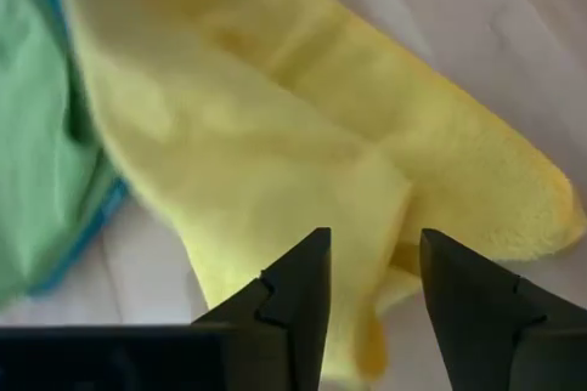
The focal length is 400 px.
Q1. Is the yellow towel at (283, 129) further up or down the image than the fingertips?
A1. The yellow towel at (283, 129) is further up in the image.

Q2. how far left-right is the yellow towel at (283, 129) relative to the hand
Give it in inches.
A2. The lateral move that lines the hand up with the yellow towel at (283, 129) is 1.4 in to the left.

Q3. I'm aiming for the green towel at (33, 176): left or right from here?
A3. The side of the gripper that the green towel at (33, 176) is on is the left.

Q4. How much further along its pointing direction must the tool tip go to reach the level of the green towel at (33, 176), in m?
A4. For the fingertips to be even with the green towel at (33, 176), the arm must advance 0.139 m.

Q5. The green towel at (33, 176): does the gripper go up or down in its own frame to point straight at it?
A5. For pointing at the green towel at (33, 176), the required vertical shift in the end effector's frame is down.

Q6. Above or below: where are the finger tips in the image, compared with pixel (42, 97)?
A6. In the image, the finger tips are below pixel (42, 97).

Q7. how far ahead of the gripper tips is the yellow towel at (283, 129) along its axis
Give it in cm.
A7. Counting only the direction the gripper points, the yellow towel at (283, 129) is ahead of the jaw tips by 7.4 cm.

